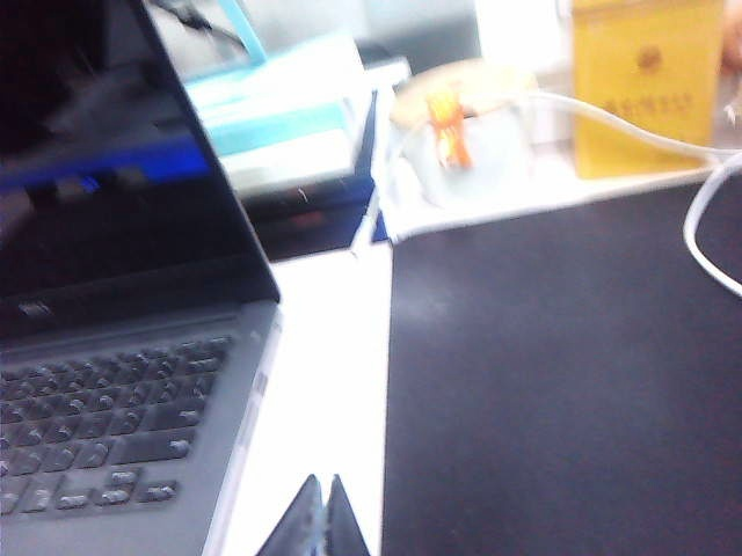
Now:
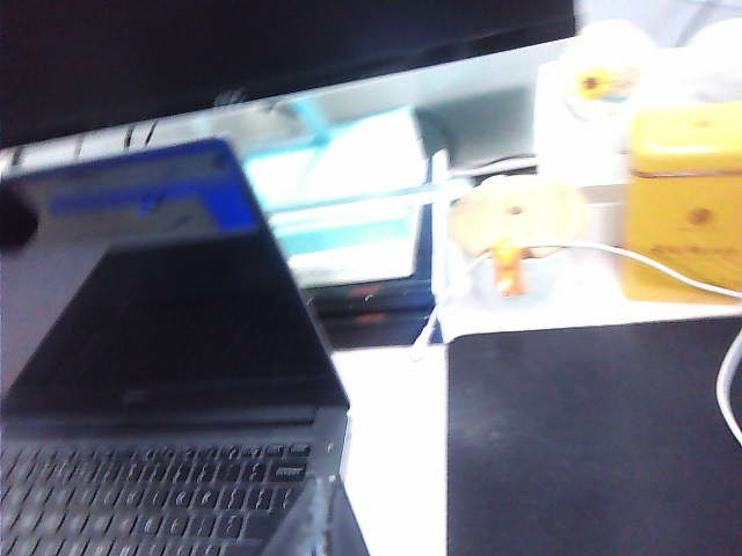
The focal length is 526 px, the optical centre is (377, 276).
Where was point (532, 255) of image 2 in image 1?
[475, 113]
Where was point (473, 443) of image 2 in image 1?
[418, 320]
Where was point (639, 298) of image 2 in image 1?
[594, 176]
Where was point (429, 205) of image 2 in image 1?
[372, 117]
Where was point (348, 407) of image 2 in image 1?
[277, 300]
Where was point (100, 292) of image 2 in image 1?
out of view
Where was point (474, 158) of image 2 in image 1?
hidden
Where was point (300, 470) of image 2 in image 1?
[215, 360]
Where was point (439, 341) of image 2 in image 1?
[382, 237]
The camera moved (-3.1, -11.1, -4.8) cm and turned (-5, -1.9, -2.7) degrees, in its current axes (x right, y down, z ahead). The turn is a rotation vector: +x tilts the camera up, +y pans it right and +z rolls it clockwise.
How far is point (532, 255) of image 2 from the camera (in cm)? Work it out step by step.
In image 1: (475, 113)
Lens distortion: small
Corrected for the turn = (475, 113) rotated by (5, 1.9, 2.7) degrees = (506, 65)
Shift in y = 65 - 255 = -190 px
Pixels from centre = 65 - 276 = -211 px
Depth = (focal length * move down - pixels from centre * move ahead) / shift = (526 * (-11.1) - (-211) * (-4.8)) / (-190) = (-5838.6 - 1012.8) / (-190) = -6851.4 / (-190) = 36.1 cm
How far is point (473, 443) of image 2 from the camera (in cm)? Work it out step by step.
In image 1: (418, 320)
Lens distortion: small
Corrected for the turn = (418, 320) rotated by (5, 1.9, 2.7) degrees = (434, 276)
Shift in y = 276 - 443 = -167 px
Pixels from centre = 276 - 276 = 0 px
Depth = (focal length * move down - pixels from centre * move ahead) / shift = (526 * (-11.1) - 0 * (-4.8)) / (-167) = (-5838.6 - 0) / (-167) = -5838.6 / (-167) = 35.0 cm
